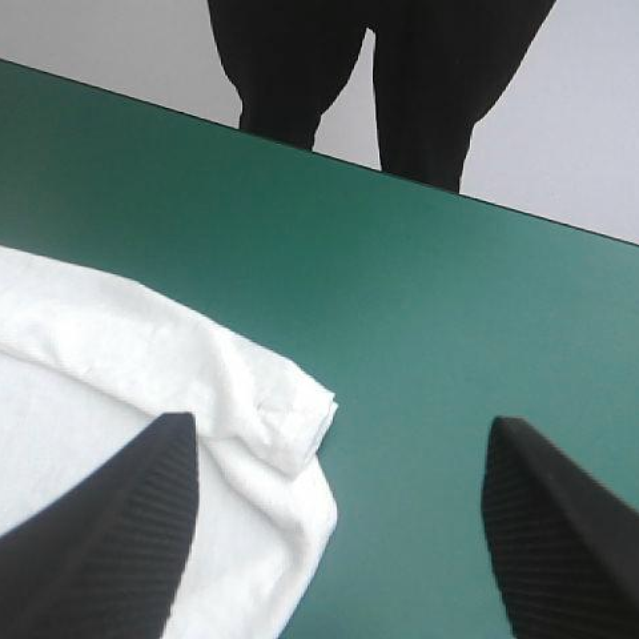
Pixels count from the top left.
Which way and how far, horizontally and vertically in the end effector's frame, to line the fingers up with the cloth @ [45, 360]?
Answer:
Left by 0.172 metres, down by 0.104 metres.
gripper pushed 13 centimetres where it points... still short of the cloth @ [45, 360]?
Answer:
Yes.
